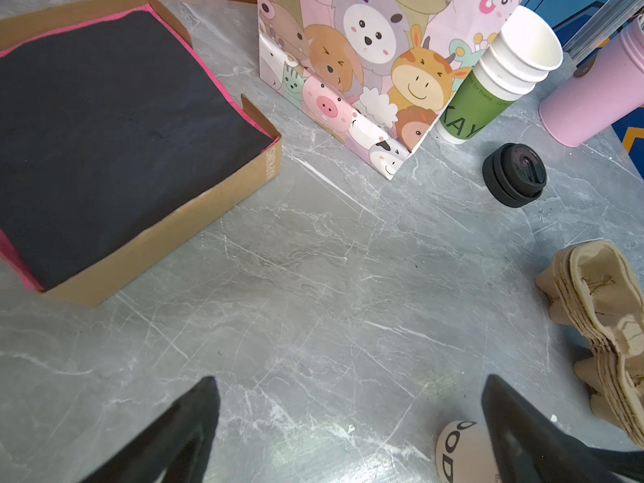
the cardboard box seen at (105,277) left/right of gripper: left
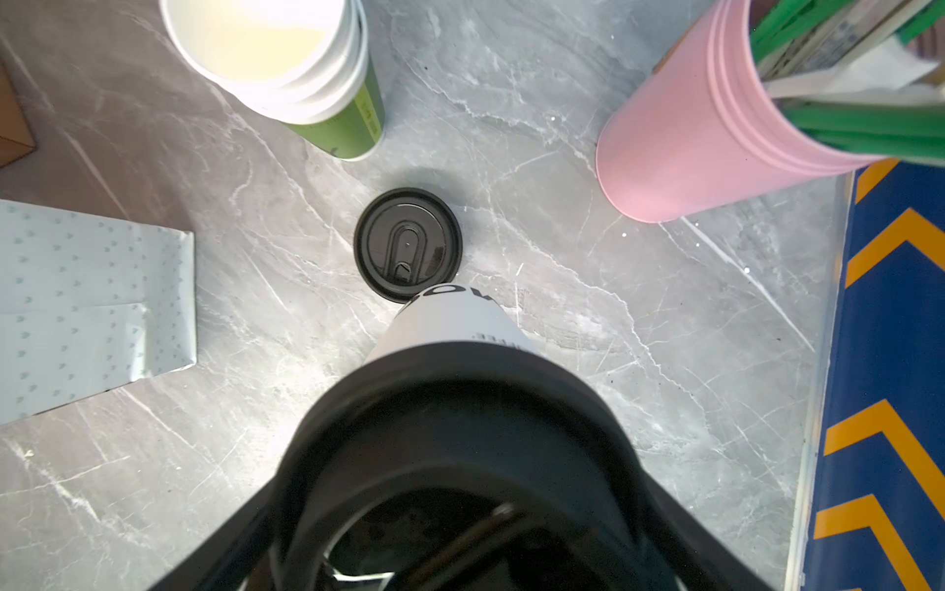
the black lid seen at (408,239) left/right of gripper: left
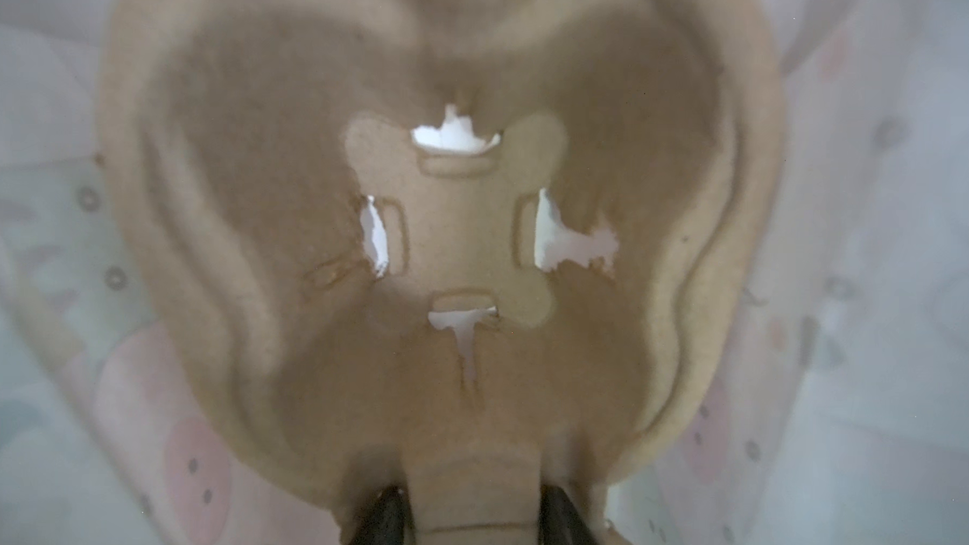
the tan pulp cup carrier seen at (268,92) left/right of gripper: left
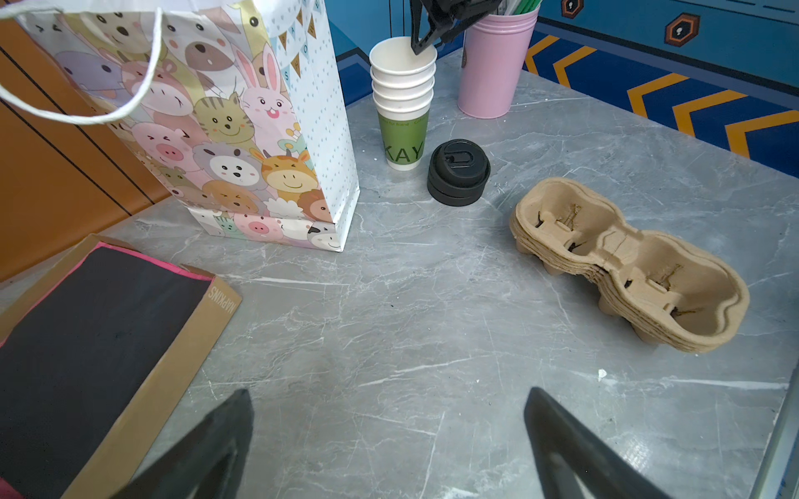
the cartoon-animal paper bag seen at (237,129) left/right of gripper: left
